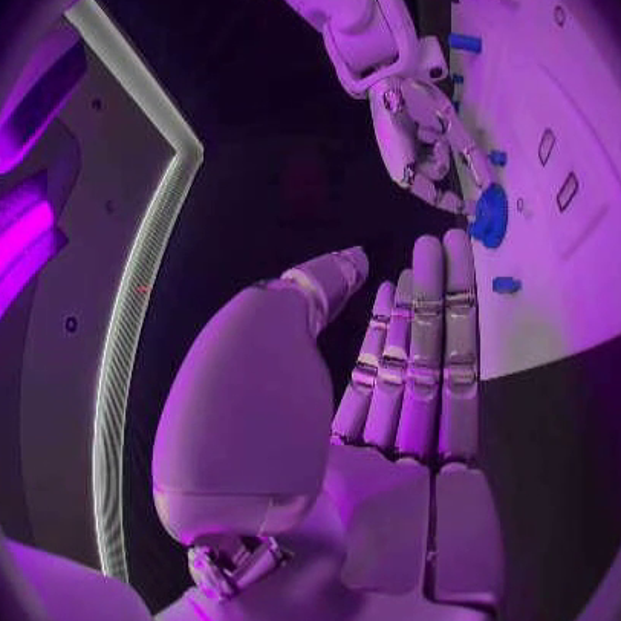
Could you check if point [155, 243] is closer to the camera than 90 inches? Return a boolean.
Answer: True
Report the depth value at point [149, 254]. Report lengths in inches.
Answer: 46.8
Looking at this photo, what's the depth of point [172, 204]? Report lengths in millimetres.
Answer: 1391
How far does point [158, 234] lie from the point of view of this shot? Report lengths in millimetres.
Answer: 1265
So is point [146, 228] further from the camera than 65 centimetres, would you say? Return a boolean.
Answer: True
